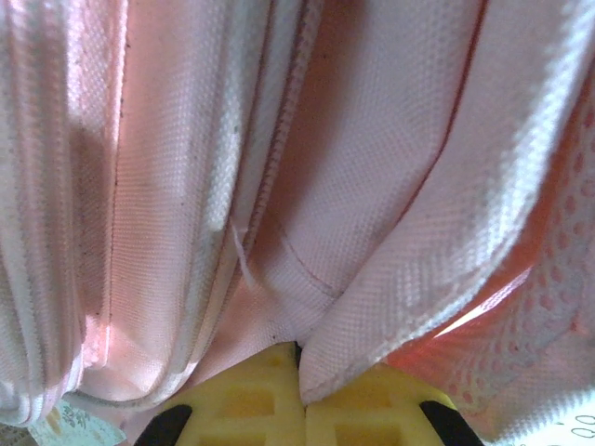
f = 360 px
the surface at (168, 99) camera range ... 3.1 in
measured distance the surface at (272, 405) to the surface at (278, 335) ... 1.4 in
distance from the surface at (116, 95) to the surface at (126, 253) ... 1.7 in
